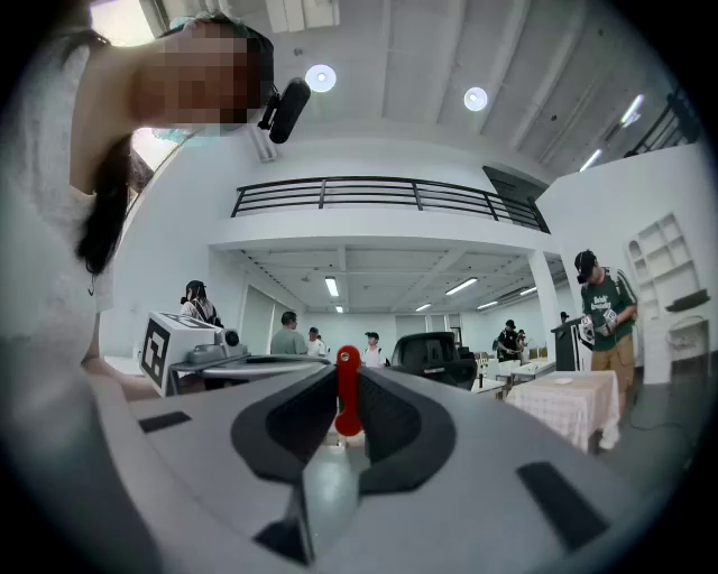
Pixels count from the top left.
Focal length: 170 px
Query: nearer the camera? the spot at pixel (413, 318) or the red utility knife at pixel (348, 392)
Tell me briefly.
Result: I'd say the red utility knife at pixel (348, 392).
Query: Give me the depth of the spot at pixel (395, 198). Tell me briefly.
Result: 2.50 metres, roughly.
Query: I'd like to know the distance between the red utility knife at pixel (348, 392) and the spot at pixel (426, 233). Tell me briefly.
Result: My estimate is 2.32 metres.
